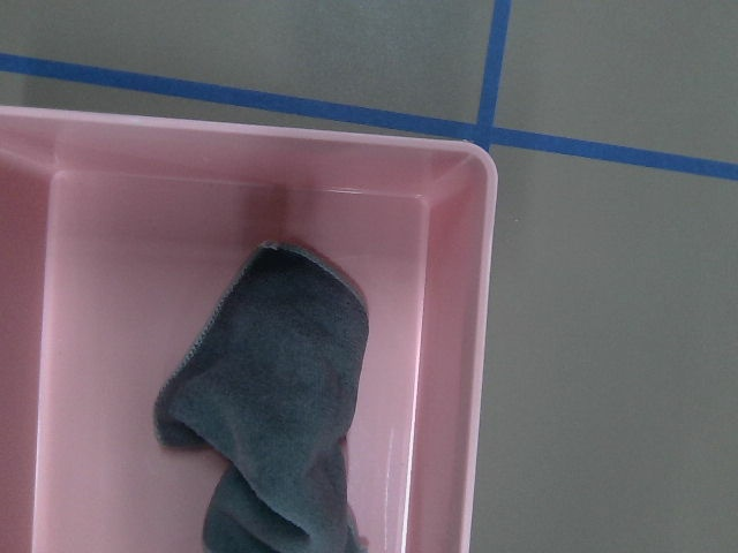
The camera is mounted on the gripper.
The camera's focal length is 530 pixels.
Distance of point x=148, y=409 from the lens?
about 0.320 metres
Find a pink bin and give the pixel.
x=457, y=347
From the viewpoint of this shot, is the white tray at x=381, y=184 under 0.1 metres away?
This image doesn't seem to have a white tray in it.
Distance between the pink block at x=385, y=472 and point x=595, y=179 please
I can't answer that: there isn't a pink block in the photo.
